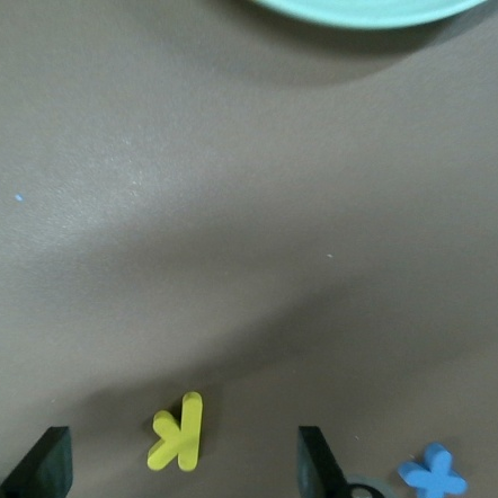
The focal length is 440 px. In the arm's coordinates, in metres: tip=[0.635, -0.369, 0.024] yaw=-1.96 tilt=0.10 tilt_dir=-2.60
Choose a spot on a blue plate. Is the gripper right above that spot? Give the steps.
Blue plate: pixel (367, 19)
Going straight down, the gripper lands at: (183, 409)
Offset right in the image ≈ 0.078 m
Offset up in the image ≈ 0.160 m
Image right, in the arm's axes = (cos(yaw), sin(yaw)) = (cos(-1.96), sin(-1.96)) = (-0.379, -0.925)
Image up, in the arm's axes = (-sin(yaw), cos(yaw)) = (0.925, -0.379)
Move = offset right · image right + offset up · image up = 0.078 · (-0.379, -0.925) + 0.160 · (0.925, -0.379) = (0.118, -0.133) m
Goal = tip + move = (0.635, -0.369) + (0.118, -0.133) = (0.753, -0.502) m
Distance to move = √(0.118² + (-0.133)²) = 0.178 m
Lined up (within 0.02 m)? 0.178 ≥ 0.02, so no
